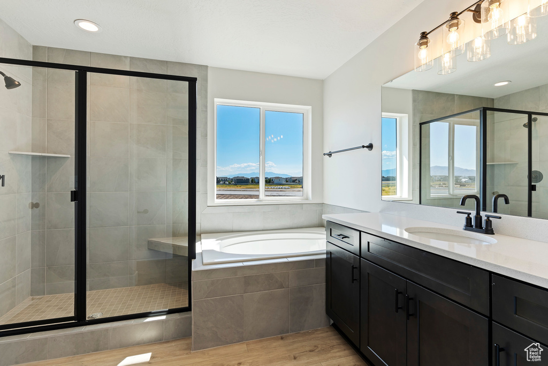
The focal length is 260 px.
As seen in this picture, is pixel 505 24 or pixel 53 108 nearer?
pixel 505 24

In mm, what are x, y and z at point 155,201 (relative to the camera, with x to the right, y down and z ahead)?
(-941, 144, 2070)

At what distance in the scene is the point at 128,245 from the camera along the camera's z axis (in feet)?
6.61

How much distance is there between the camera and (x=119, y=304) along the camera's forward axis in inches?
78.9

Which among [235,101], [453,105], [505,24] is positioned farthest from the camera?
[235,101]

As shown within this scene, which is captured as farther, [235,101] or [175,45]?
[235,101]

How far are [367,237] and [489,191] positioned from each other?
0.68 metres

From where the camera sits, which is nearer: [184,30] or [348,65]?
[184,30]

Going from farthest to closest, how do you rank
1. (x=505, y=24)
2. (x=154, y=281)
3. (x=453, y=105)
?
1. (x=154, y=281)
2. (x=453, y=105)
3. (x=505, y=24)

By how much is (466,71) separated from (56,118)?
2701mm

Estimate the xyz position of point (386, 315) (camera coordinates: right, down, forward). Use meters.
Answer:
(0.61, 0.72, 1.42)

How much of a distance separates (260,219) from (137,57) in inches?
85.2

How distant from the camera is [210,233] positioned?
9.48 ft

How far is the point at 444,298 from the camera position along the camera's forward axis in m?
1.09

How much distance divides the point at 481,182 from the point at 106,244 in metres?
2.52

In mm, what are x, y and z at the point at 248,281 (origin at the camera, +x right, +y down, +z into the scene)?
(-191, 725, 1920)

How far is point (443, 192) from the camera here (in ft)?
5.58

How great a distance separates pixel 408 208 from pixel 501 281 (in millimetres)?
1124

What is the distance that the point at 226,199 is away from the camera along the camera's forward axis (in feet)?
10.2

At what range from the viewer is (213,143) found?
9.66 feet

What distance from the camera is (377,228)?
5.05ft

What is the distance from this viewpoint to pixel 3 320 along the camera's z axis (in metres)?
1.79

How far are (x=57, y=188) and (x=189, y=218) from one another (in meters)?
0.94
